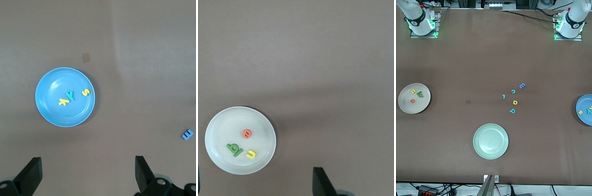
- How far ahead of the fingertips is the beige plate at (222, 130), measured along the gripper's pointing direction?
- 38.4cm
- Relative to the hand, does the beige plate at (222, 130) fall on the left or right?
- left
